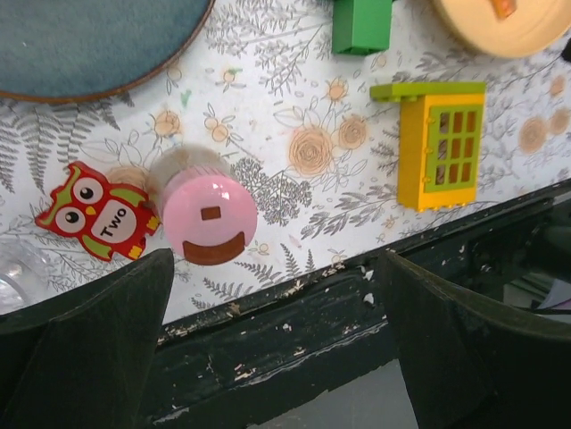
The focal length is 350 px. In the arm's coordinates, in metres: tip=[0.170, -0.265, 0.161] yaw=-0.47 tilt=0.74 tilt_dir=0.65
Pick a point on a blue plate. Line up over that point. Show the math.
Blue plate: at (66, 49)
Spot straight below the gripper: (251, 238)
Offset right in the picture ≈ -0.088 m
Offset up in the picture ≈ 0.103 m
Picture right, in the arm's axes = (cos(yaw), sin(yaw)) = (cos(-0.47), sin(-0.47)) = (0.892, -0.453)
Picture up, in the arm's axes = (-sin(yaw), cos(yaw)) = (0.453, 0.892)
Move = offset right * picture right + offset up * picture up = -0.088 * (0.892, -0.453) + 0.103 * (0.453, 0.892) = (-0.032, 0.132) m
Goal = tip + move = (0.170, -0.265) + (-0.032, 0.132) = (0.138, -0.133) m
Length of the move = sqrt((-0.032)^2 + 0.132^2) = 0.136 m
Lined up to begin with (within 0.02 m)? 0.136 >= 0.02, so no
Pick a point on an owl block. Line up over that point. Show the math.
Owl block: at (98, 212)
Spot straight below the gripper: (251, 238)
Offset right in the picture ≈ -0.081 m
Offset up in the picture ≈ 0.002 m
Picture right, in the arm's axes = (cos(yaw), sin(yaw)) = (cos(-0.47), sin(-0.47)) = (0.892, -0.453)
Picture up, in the arm's axes = (-sin(yaw), cos(yaw)) = (0.453, 0.892)
Move = offset right * picture right + offset up * picture up = -0.081 * (0.892, -0.453) + 0.002 * (0.453, 0.892) = (-0.071, 0.038) m
Goal = tip + move = (0.170, -0.265) + (-0.071, 0.038) = (0.099, -0.227) m
Length of the move = sqrt((-0.071)^2 + 0.038^2) = 0.081 m
Lined up to begin with (within 0.02 m)? 0.081 >= 0.02, so no
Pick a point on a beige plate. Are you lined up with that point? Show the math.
Beige plate: at (540, 21)
Spot straight below the gripper: (251, 238)
Offset right in the picture ≈ 0.308 m
Offset up in the picture ≈ 0.158 m
Picture right, in the arm's axes = (cos(yaw), sin(yaw)) = (cos(-0.47), sin(-0.47)) = (0.892, -0.453)
Picture up, in the arm's axes = (-sin(yaw), cos(yaw)) = (0.453, 0.892)
Move = offset right * picture right + offset up * picture up = 0.308 * (0.892, -0.453) + 0.158 * (0.453, 0.892) = (0.346, 0.001) m
Goal = tip + move = (0.170, -0.265) + (0.346, 0.001) = (0.516, -0.264) m
Length of the move = sqrt(0.346^2 + 0.001^2) = 0.346 m
Lined up (within 0.02 m)? 0.346 >= 0.02, so no
